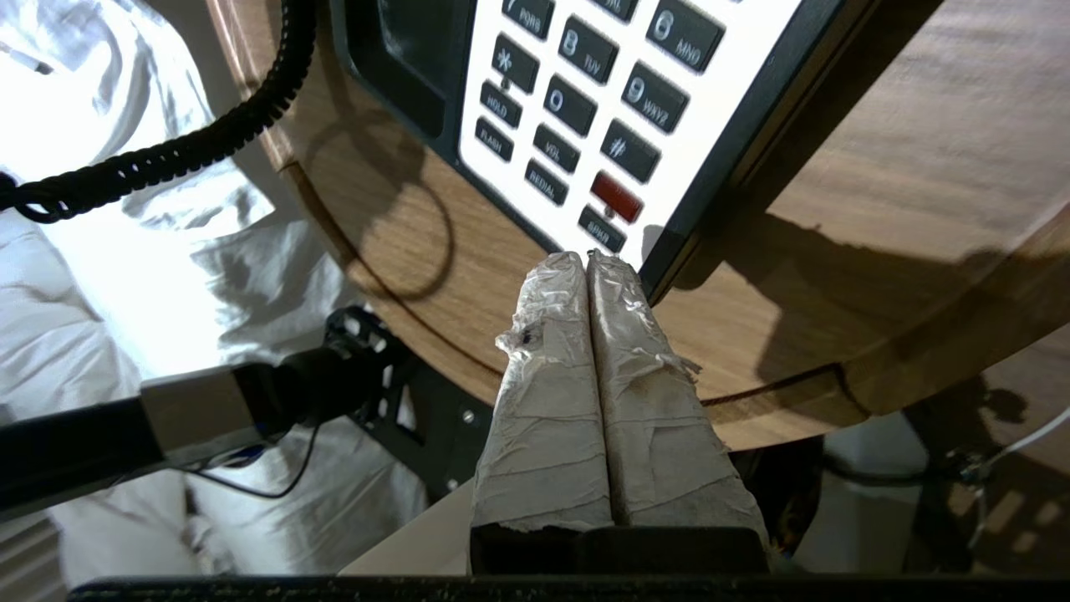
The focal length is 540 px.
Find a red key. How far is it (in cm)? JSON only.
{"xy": [607, 189], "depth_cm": 13.7}
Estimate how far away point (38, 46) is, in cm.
47.0
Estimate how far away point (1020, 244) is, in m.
0.118
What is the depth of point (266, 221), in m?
0.673
